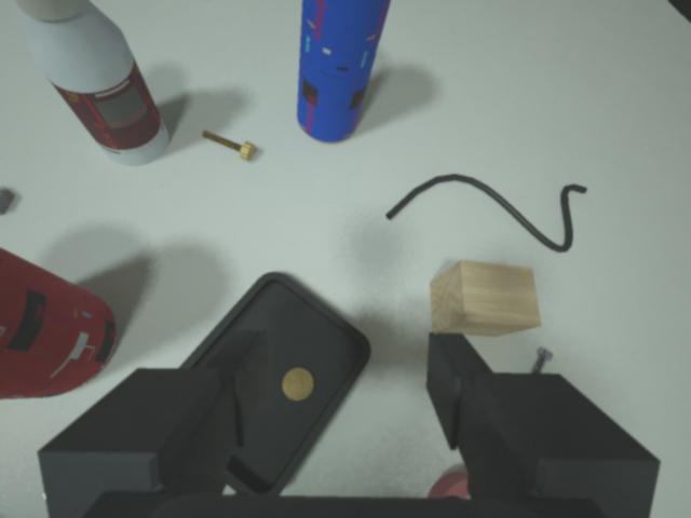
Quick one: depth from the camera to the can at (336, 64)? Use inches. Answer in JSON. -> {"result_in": 9.0}
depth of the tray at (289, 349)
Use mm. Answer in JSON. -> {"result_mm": 238}
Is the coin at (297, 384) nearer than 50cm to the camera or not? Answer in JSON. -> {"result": true}
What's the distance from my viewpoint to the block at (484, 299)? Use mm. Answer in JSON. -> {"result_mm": 221}
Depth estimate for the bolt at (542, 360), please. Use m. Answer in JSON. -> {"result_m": 0.261}
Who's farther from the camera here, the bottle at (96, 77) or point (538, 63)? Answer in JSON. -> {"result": "point (538, 63)"}
